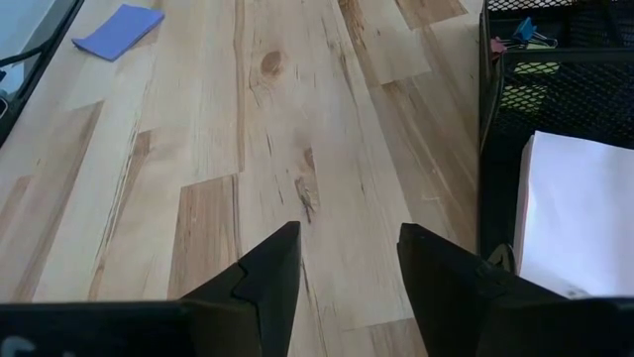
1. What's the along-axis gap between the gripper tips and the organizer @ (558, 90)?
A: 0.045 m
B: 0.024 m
A: 0.045 m
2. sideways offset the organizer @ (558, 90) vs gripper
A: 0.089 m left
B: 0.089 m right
B: 0.089 m right
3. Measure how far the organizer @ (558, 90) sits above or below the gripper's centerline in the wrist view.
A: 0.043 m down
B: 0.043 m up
B: 0.043 m up
